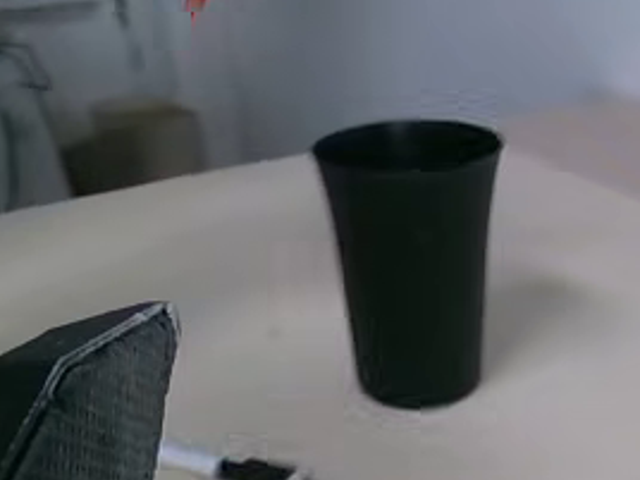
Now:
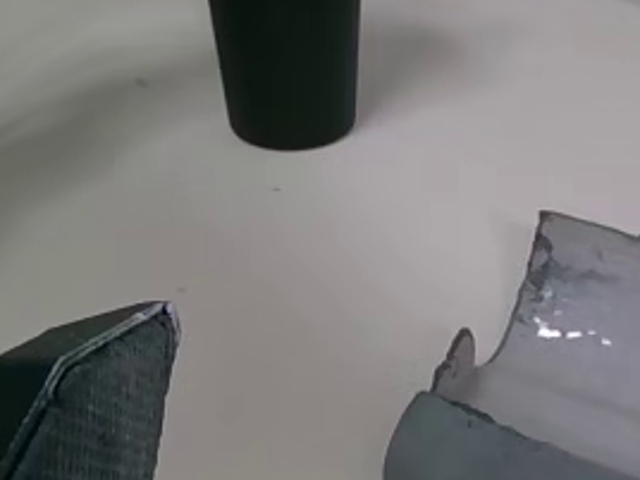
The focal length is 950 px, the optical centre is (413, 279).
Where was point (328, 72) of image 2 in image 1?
[455, 336]
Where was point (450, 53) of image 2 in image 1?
[576, 303]
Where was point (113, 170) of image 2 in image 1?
[243, 432]
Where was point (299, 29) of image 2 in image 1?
[427, 298]
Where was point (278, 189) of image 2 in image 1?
[404, 456]
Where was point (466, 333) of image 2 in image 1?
out of view
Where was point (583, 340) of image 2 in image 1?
out of view
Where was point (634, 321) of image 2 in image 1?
out of view
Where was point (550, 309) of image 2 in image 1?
out of view
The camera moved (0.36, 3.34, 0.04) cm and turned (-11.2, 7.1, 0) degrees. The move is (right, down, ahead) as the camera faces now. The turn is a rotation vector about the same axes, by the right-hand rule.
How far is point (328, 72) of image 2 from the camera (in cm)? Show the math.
Match in image 1: (455, 336)
Lens distortion: small
Corrected for the turn = (455, 336) rotated by (11.2, -7.1, 0) degrees = (337, 149)
Shift in y = 149 - 72 = 77 px
Pixels from centre = 149 - 279 = -130 px
Depth = (focal length · move down - pixels from centre · move ahead) / shift = (950 · 3.34 - (-130) · 0.04) / 77 = (3173 - (-5.2)) / 77 = 3178.2 / 77 = 41.3 cm
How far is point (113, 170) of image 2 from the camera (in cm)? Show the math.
Match in image 1: (243, 432)
Lens distortion: small
Corrected for the turn = (243, 432) rotated by (11.2, -7.1, 0) degrees = (121, 247)
Shift in y = 247 - 170 = 77 px
Pixels from centre = 247 - 279 = -32 px
Depth = (focal length · move down - pixels from centre · move ahead) / shift = (950 · 3.34 - (-32) · 0.04) / 77 = (3173 - (-1.28)) / 77 = 3174.28 / 77 = 41.2 cm
